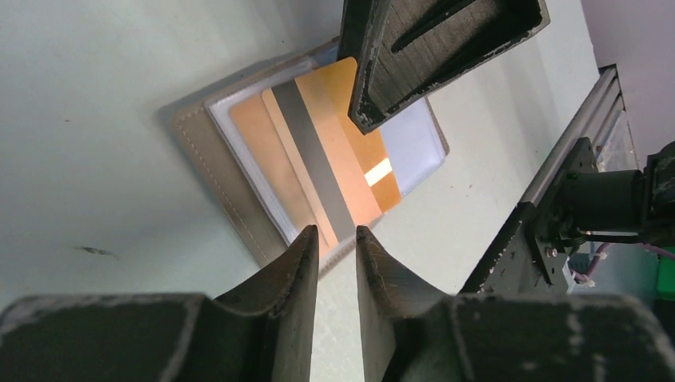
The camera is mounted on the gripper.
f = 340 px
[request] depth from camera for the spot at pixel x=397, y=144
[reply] 7.9 inches or so.
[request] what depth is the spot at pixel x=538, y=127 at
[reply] 14.2 inches, roughly.
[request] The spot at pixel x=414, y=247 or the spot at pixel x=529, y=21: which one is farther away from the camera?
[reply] The spot at pixel x=414, y=247 is further away.
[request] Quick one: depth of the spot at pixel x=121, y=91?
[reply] 5.3 inches from the camera.
